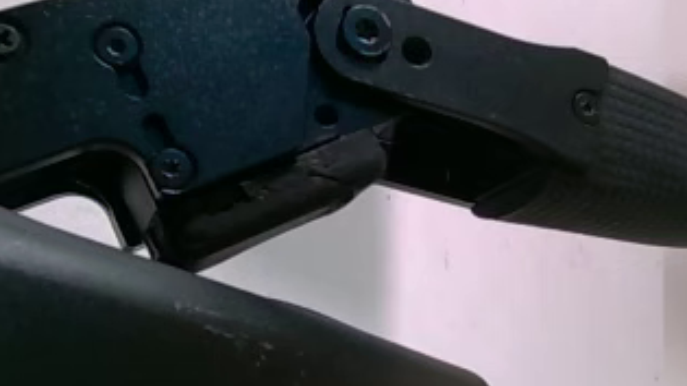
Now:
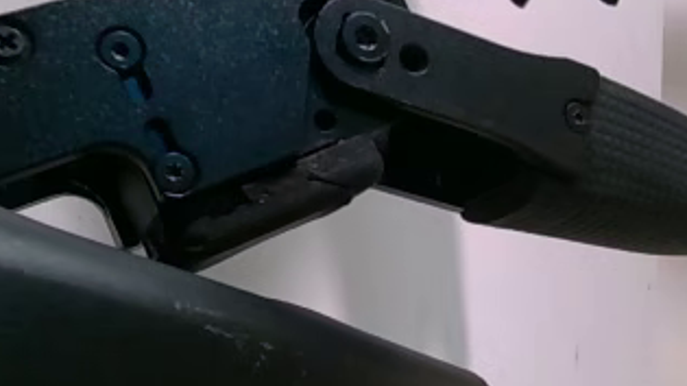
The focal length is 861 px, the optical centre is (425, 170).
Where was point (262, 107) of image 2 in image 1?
on the gripper
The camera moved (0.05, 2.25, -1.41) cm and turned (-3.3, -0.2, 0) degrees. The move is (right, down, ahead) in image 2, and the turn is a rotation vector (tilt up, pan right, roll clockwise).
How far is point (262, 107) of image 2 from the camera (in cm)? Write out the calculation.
In image 1: it moves with the camera, so can't triangulate
Depth ~ 8.5 cm
